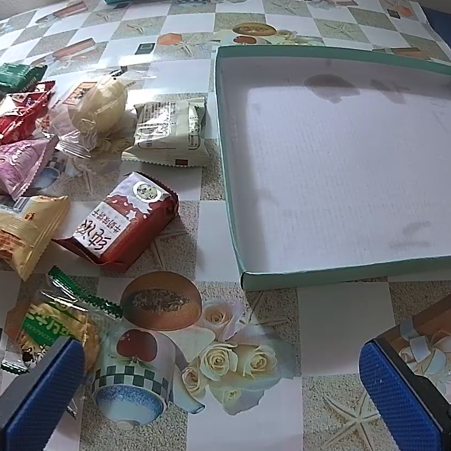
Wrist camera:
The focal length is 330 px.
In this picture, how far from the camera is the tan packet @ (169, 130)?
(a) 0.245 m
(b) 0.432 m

(a) 0.245 m

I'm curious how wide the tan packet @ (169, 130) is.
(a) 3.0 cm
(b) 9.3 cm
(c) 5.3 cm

(c) 5.3 cm

